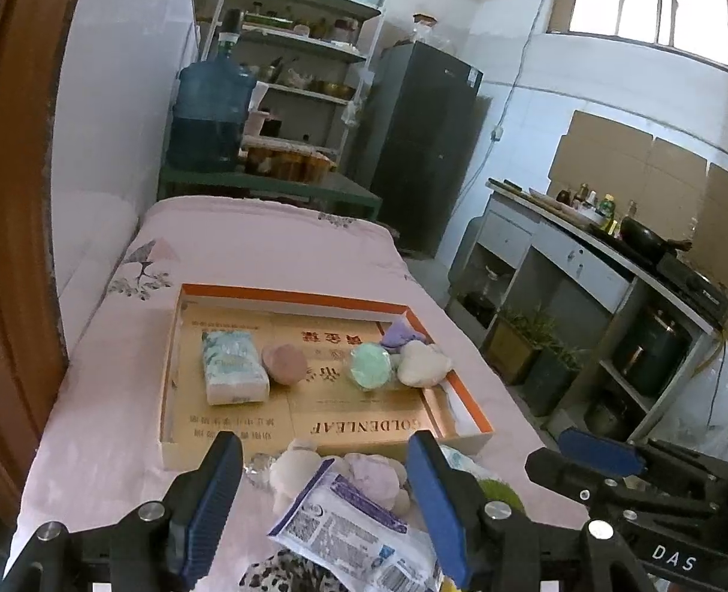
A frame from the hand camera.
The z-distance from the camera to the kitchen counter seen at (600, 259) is 3.7 feet.
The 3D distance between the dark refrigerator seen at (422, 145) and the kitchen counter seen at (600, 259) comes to 4.9 feet.
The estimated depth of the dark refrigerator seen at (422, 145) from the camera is 7.5 feet.
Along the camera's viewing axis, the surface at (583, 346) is 4.4 feet out.
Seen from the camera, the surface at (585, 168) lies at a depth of 5.5 feet.
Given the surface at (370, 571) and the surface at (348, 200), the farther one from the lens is the surface at (348, 200).
